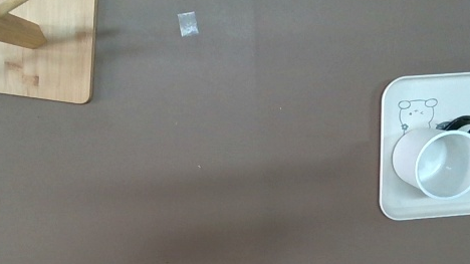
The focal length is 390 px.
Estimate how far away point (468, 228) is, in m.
0.630
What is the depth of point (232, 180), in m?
0.591
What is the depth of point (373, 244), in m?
0.628
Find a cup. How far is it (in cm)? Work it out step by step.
Pixel: (441, 161)
Opposite edges: (434, 130), (452, 197)
Size in the image = √((452 − 434)² + (197 − 130)²) = 69 px
Real size ≈ 9.7 cm
Depth = focal length × real size / size in the image = 390 × 9.7 / 69 = 54.8 cm
